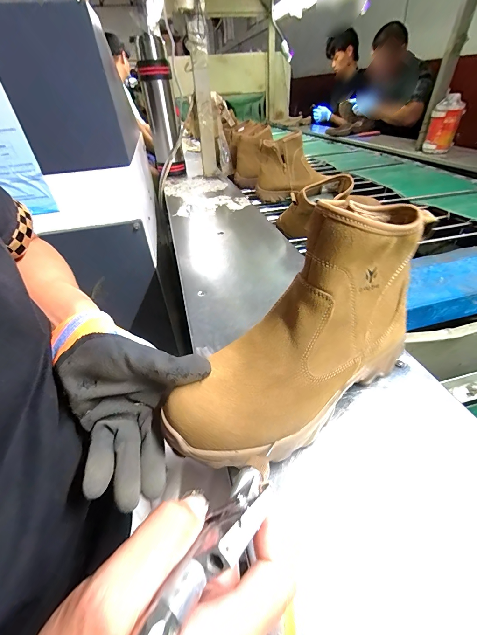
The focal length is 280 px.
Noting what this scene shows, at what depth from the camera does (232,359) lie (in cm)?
24.8

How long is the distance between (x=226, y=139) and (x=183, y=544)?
4.220 feet

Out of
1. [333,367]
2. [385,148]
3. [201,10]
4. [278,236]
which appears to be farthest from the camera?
[385,148]

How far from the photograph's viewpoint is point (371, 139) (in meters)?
1.54

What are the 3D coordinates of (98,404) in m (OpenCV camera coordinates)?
(-0.121, 0.076, 0.242)

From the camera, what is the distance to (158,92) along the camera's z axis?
1.06 meters

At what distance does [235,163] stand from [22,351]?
1.15m

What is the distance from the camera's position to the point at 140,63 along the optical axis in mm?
1002

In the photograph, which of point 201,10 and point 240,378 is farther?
point 201,10

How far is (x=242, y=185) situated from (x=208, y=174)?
0.564 feet

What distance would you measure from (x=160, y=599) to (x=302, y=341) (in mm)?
174

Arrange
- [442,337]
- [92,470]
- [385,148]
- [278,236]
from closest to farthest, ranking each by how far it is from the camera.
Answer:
1. [92,470]
2. [442,337]
3. [278,236]
4. [385,148]

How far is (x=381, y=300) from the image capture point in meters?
0.25

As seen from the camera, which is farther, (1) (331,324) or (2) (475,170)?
(2) (475,170)

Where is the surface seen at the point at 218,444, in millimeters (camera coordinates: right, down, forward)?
(-16, 98, 216)

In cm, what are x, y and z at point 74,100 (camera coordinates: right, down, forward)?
(-30.5, -40.6, 52.2)

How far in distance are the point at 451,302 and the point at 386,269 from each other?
0.27m

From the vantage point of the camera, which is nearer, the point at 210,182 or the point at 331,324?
the point at 331,324

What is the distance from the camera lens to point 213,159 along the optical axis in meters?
1.12

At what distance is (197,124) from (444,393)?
1.17 metres

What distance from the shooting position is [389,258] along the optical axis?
233 mm

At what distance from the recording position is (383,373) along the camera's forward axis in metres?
0.30

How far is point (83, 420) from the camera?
0.24 meters
